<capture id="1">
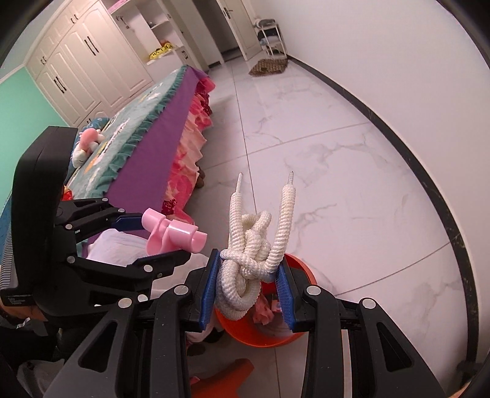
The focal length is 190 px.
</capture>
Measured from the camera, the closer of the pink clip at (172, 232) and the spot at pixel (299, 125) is the pink clip at (172, 232).
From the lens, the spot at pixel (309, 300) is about 7.1 cm away.
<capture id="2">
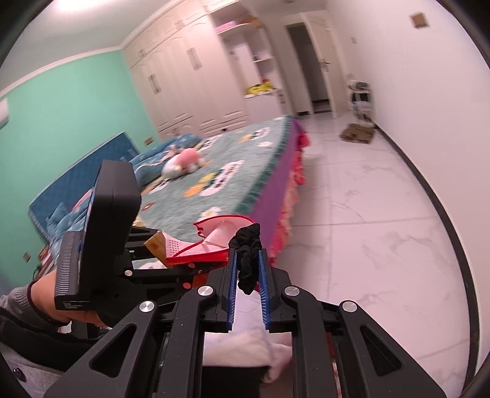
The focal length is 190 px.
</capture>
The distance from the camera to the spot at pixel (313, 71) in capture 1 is 130.0 cm.
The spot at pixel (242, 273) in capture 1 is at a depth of 10.5 cm.
